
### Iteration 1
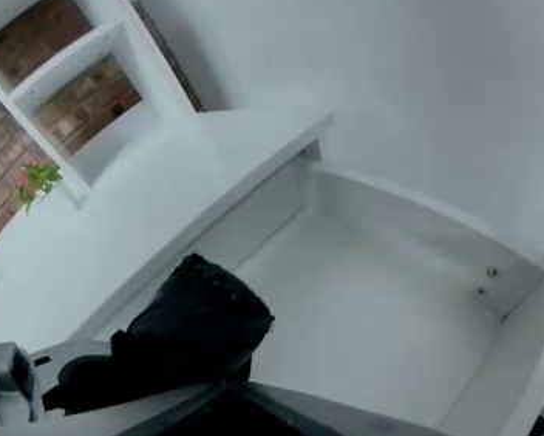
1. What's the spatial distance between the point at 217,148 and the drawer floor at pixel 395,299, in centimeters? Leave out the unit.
28.2
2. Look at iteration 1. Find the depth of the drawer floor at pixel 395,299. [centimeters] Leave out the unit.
23.4

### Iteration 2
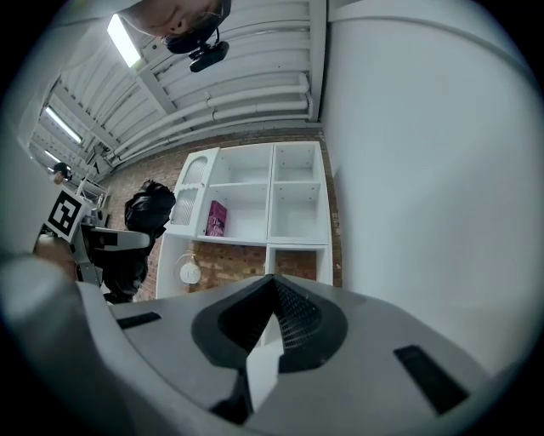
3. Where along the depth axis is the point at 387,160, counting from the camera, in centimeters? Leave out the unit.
36.6
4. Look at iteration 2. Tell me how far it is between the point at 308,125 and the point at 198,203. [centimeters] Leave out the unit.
142.3
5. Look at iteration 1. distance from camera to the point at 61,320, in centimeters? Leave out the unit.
16.7
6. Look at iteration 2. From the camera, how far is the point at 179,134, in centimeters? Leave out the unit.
136.2
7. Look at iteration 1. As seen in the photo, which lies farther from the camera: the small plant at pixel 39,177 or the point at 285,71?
point at 285,71
